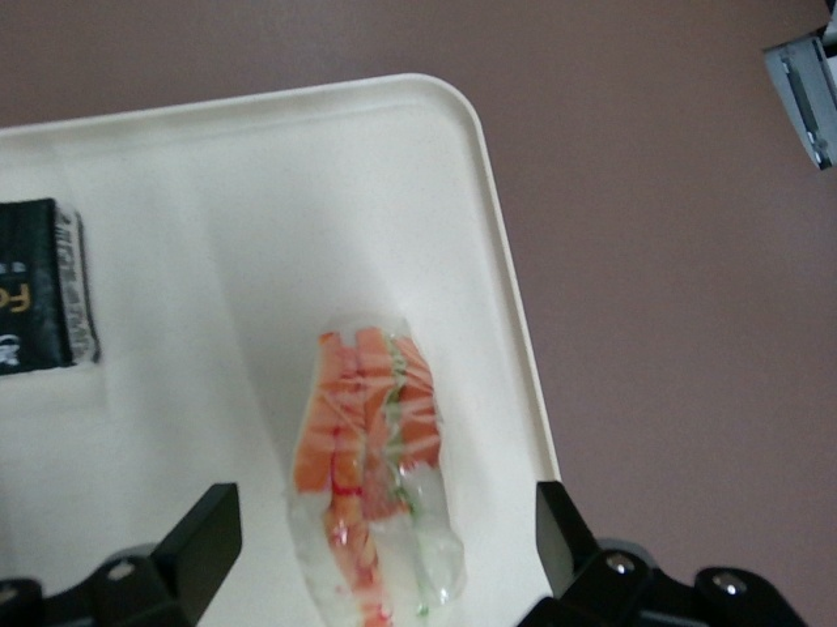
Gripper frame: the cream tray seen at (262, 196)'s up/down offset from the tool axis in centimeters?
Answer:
up 9.9 centimeters
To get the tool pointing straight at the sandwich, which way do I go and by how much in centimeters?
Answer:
left 0.8 centimeters and up 0.1 centimeters
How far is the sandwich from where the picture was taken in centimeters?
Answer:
17.5 centimeters
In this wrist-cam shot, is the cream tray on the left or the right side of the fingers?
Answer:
left
